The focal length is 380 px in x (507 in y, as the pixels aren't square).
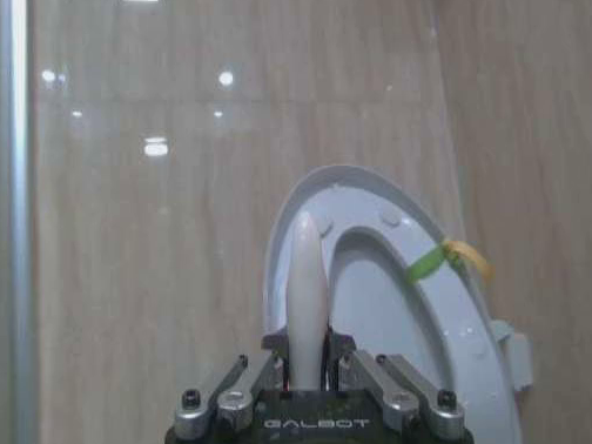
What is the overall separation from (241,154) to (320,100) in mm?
245

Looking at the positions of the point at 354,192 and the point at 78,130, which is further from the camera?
the point at 78,130

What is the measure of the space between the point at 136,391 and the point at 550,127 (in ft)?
3.153

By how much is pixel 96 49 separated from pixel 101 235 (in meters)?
0.328

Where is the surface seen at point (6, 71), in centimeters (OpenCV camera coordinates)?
(-60.6, -23.7, 77.4)

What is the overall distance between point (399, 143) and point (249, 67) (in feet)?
1.424

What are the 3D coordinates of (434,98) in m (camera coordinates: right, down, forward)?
(0.402, -0.273, 1.100)

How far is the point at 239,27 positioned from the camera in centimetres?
96.4

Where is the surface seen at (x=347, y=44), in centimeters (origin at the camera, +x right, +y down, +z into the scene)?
(14.2, -37.5, 105.3)

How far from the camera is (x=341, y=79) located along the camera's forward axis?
1029mm

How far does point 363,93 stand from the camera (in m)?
1.042

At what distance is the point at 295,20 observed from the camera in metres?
1.018

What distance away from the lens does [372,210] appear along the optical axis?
0.688m

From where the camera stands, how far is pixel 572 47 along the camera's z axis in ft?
2.501

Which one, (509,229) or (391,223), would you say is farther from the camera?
(509,229)

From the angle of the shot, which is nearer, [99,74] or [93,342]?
[93,342]

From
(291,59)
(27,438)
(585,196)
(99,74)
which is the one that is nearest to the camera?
(27,438)

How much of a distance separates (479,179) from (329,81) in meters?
0.451

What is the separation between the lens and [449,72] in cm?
110.9

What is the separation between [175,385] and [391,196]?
0.516 meters

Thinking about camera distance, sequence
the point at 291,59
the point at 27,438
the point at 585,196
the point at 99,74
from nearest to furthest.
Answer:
the point at 27,438, the point at 585,196, the point at 99,74, the point at 291,59

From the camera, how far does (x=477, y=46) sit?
100.0 centimetres

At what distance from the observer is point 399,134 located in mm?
1047
